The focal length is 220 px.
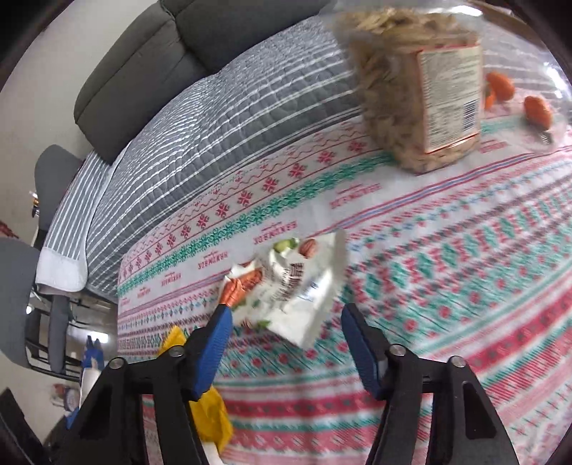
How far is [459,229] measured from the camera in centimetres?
11.0

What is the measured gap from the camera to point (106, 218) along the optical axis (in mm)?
338

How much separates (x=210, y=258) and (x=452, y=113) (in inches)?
9.28

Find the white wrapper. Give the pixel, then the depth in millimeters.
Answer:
[297, 286], 143 millimeters

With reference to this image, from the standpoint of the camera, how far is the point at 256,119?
210 millimetres

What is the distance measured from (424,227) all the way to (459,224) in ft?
0.084

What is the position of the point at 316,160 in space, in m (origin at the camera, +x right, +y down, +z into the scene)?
(0.026, -0.080, 0.182)

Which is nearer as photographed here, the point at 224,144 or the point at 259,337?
the point at 259,337

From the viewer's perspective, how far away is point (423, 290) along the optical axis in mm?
110

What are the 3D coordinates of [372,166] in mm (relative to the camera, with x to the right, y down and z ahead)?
(68, -68, 157)

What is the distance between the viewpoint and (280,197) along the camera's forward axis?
18.9 centimetres

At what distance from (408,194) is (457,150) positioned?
58 mm

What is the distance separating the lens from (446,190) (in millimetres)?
122

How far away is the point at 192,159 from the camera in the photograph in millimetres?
245

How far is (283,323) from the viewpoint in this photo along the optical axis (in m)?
0.125

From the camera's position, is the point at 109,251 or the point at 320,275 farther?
the point at 109,251

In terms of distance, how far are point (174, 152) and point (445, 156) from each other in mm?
330

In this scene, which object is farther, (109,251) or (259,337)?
(109,251)
